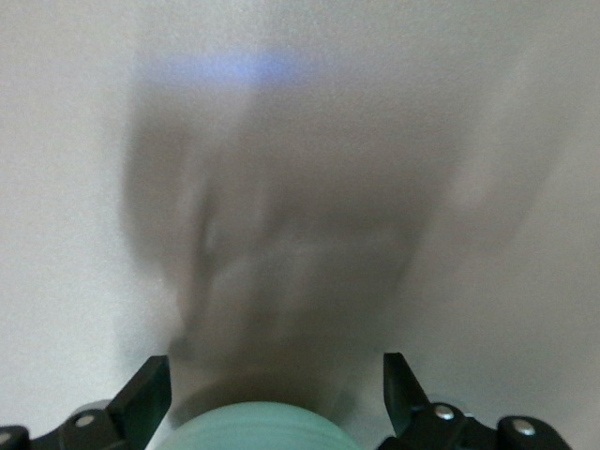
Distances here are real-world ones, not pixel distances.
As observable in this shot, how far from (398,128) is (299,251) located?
2.40 inches

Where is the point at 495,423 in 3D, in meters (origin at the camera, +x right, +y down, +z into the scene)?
(0.109, 0.111, 0.203)

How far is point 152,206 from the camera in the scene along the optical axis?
0.136 m

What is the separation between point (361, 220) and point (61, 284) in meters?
0.127

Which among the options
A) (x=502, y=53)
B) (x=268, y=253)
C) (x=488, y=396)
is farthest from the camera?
(x=488, y=396)

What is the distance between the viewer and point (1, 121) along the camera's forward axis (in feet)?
0.391

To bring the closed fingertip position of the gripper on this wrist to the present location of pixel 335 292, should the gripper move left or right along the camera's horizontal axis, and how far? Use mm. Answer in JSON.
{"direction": "right", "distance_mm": 25}

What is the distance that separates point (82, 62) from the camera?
113 millimetres

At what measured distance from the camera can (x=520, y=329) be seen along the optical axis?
0.174m

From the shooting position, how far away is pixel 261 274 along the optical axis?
153 millimetres

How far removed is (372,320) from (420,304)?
2.3cm

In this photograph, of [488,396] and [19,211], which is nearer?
[19,211]

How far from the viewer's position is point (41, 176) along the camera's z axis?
128 millimetres

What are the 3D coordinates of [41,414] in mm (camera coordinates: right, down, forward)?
(-133, 96, 184)

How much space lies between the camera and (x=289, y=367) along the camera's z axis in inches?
7.00

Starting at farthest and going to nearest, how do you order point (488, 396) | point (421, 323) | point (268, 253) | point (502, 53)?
1. point (488, 396)
2. point (421, 323)
3. point (268, 253)
4. point (502, 53)

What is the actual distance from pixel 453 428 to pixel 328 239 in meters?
0.077

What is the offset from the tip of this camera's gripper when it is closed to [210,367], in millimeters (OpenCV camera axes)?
(-34, 8, 11)

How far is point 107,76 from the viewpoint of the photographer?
0.115 metres

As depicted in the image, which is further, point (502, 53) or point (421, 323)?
point (421, 323)

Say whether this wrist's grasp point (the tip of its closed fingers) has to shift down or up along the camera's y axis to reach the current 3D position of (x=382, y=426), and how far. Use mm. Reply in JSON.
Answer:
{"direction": "down", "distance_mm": 51}

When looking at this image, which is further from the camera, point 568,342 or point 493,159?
point 568,342

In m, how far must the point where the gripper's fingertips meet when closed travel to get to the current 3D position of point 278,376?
0.022

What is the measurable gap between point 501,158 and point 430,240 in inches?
1.60

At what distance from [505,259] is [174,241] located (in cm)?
13.9

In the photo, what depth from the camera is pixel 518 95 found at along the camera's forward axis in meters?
0.125

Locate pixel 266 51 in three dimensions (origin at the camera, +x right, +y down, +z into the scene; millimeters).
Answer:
(-11, -56, 115)
